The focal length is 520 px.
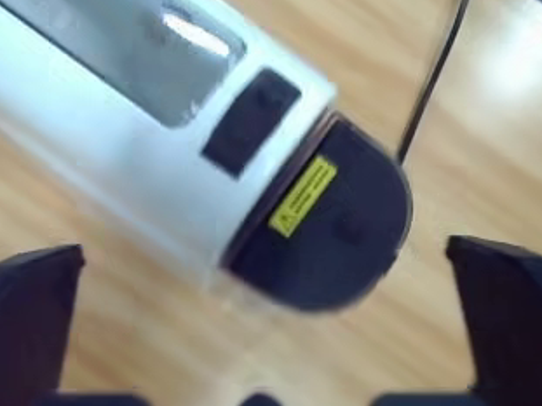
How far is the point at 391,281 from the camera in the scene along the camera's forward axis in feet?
1.437

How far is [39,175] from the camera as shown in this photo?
16.40 inches

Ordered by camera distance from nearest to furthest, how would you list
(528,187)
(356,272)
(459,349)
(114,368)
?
(356,272) → (114,368) → (459,349) → (528,187)

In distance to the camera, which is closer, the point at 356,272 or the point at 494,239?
the point at 356,272

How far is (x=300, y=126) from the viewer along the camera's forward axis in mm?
218

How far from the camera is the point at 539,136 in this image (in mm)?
495

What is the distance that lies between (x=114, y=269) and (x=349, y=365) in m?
0.206

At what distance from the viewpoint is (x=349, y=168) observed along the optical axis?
27.4 cm

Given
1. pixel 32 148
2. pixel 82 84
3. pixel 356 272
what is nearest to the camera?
pixel 82 84

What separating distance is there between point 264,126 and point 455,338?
1.009 feet

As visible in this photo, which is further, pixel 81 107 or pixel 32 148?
pixel 32 148

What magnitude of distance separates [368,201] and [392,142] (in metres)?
0.215

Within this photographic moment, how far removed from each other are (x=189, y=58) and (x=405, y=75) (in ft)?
1.044

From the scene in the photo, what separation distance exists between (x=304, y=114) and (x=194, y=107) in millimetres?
45

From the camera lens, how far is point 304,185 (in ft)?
0.878

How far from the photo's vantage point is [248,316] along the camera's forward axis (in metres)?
0.412

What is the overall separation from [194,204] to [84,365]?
0.754 ft

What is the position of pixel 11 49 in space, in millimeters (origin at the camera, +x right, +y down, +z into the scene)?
(-108, -63, 222)

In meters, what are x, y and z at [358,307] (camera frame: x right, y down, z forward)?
(0.073, 0.087, 0.428)

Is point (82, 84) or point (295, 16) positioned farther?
point (295, 16)

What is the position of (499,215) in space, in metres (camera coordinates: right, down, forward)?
(0.203, 0.011, 0.469)

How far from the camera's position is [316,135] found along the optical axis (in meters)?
0.269

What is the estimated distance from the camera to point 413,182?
1.524 ft
